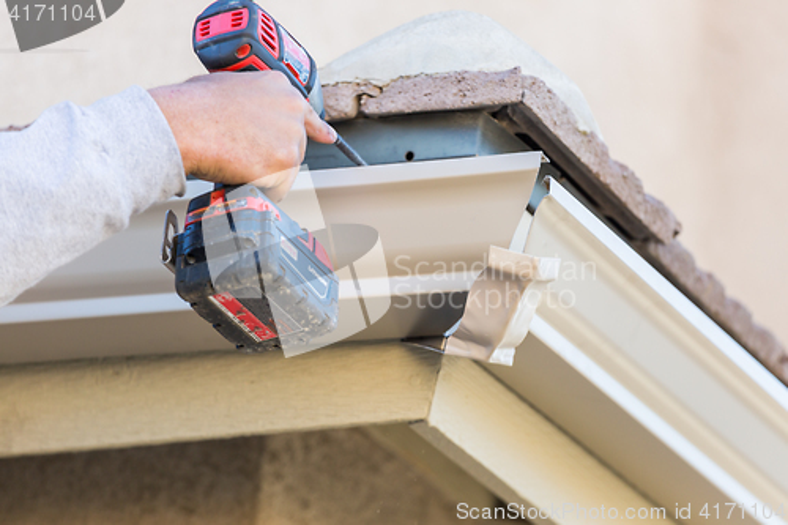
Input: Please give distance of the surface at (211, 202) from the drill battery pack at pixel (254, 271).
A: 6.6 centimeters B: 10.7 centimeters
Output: A: 6.6 centimeters
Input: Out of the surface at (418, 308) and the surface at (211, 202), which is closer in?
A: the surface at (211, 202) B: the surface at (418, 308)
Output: A: the surface at (211, 202)
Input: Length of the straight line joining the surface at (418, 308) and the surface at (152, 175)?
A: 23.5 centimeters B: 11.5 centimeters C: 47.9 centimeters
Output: A: 23.5 centimeters
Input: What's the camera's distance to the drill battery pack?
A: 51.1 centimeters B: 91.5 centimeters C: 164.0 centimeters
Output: A: 51.1 centimeters
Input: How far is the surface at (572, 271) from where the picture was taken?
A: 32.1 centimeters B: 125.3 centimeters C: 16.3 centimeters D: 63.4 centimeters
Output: D: 63.4 centimeters
